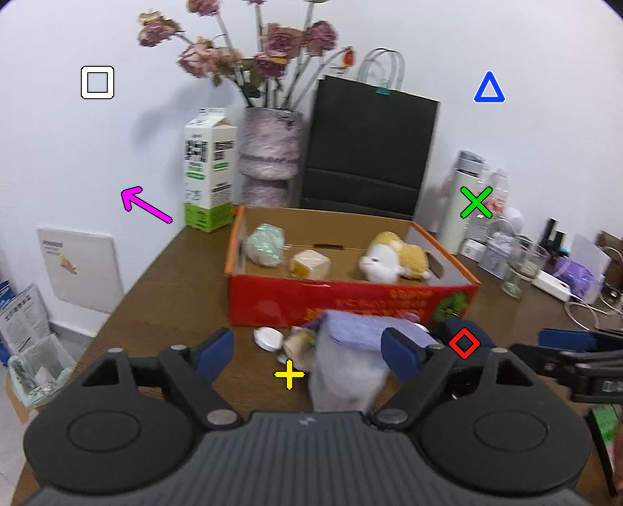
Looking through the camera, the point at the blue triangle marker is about 0.550 metres away.
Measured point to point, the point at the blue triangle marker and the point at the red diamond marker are 0.678 metres apart.
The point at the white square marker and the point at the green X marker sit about 1.091 metres from each other.
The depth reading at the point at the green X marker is 0.651 metres.
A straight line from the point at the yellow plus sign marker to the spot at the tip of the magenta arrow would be 0.733 metres long.
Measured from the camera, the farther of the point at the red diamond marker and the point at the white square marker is the point at the white square marker.
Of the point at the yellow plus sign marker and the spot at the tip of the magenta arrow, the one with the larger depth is the spot at the tip of the magenta arrow.
